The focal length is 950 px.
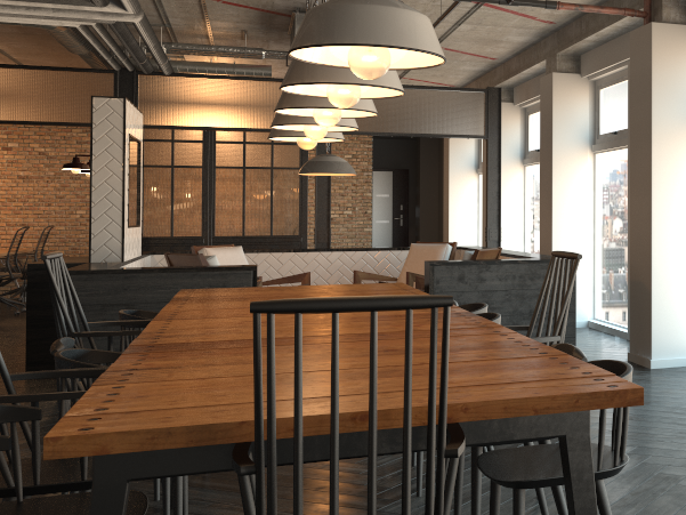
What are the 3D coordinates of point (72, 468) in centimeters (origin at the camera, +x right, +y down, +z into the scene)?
(-71, 59, 316)

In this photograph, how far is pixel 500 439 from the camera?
229 cm

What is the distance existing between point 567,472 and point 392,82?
50.0 inches

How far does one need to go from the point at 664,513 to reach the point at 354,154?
13050mm

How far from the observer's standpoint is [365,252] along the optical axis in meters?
10.9

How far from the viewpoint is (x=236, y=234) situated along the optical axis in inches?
494

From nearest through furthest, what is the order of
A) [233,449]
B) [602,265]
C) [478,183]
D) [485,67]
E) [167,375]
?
[233,449] → [167,375] → [602,265] → [485,67] → [478,183]

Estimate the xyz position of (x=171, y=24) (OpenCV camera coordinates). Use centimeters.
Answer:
(-162, -235, 1052)

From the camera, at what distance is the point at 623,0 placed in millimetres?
7749

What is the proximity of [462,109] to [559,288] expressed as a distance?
805cm

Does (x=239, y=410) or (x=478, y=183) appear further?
(x=478, y=183)

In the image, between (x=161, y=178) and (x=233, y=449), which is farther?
(x=161, y=178)

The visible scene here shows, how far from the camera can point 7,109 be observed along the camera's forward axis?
1126 centimetres

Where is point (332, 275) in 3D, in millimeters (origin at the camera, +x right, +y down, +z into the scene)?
(-74, 192, 10842)

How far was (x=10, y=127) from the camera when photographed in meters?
15.9

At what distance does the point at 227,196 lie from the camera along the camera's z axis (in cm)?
1251

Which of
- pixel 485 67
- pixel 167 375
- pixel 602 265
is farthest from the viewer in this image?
pixel 485 67

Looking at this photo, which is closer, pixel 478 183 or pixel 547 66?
pixel 547 66

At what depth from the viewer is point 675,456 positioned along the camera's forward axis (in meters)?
4.45

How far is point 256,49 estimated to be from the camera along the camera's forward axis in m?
10.7

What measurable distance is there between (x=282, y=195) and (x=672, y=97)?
646 centimetres

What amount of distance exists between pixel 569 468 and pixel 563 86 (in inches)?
311

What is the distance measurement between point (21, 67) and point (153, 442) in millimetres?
9913
